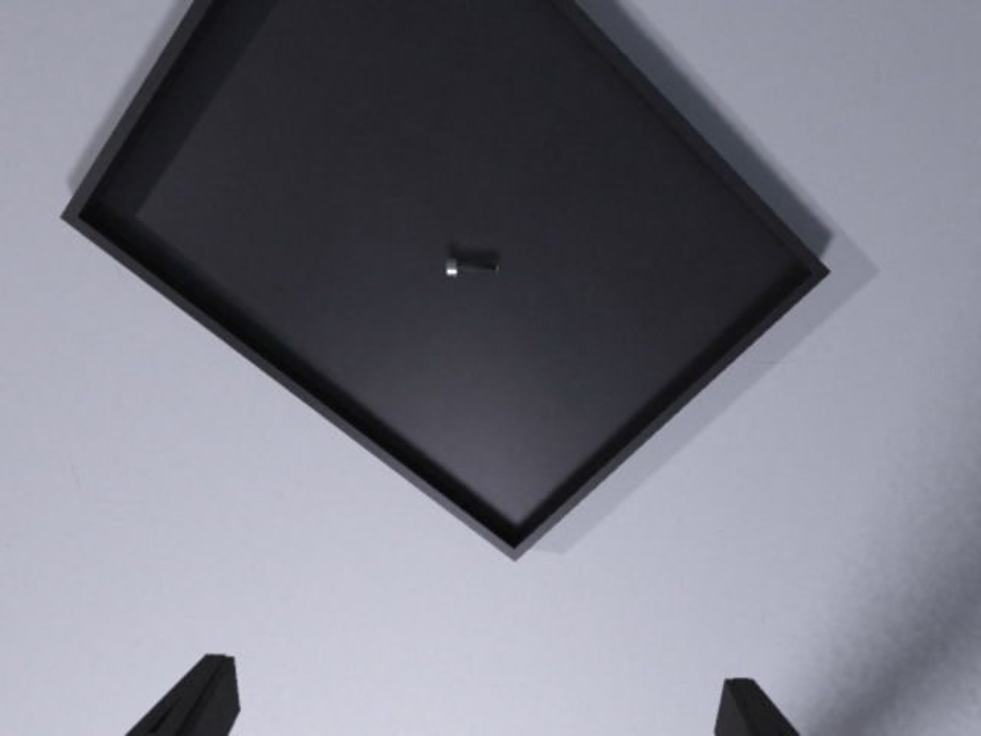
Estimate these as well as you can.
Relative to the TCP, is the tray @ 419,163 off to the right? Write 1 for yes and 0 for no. 0
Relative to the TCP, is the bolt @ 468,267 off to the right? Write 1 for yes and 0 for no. 0
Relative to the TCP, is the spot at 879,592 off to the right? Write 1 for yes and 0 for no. 1
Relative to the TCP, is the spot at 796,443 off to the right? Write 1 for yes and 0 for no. 1
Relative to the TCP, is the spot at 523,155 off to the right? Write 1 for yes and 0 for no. 1
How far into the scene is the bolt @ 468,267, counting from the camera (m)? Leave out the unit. 0.311
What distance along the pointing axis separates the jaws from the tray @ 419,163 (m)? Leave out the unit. 0.227
